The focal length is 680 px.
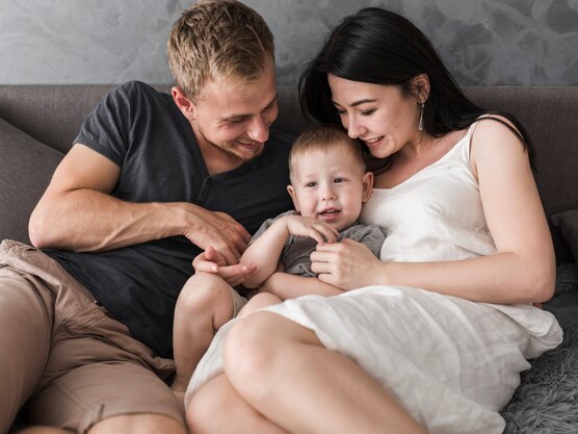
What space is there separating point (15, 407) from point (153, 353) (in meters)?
0.43

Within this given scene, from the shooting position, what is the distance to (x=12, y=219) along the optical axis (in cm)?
196

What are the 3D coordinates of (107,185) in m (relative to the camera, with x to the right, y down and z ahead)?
(-0.47, -0.08, 1.78)

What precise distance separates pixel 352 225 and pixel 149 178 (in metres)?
0.55

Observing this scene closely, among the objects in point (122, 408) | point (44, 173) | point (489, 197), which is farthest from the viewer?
point (44, 173)

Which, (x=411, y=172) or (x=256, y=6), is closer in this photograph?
(x=411, y=172)

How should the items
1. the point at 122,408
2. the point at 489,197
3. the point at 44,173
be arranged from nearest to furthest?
the point at 122,408, the point at 489,197, the point at 44,173

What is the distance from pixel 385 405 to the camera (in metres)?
1.17

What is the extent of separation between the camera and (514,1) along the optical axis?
2.11 meters

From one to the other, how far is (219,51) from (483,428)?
3.42 feet

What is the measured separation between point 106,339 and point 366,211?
2.41ft

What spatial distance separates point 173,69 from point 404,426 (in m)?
1.10

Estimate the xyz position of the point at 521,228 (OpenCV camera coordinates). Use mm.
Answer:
(514, 25, 1507)

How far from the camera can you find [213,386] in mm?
1316

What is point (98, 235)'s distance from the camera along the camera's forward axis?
170 cm

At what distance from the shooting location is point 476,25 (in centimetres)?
214

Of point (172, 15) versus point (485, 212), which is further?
point (172, 15)

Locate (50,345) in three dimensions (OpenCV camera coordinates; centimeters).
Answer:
(-52, 28, 151)

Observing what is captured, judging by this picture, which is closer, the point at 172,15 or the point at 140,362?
the point at 140,362

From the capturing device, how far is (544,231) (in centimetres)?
151

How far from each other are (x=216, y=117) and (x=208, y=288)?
46 cm

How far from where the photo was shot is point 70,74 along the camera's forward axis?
2.32m

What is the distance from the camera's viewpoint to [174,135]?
184cm
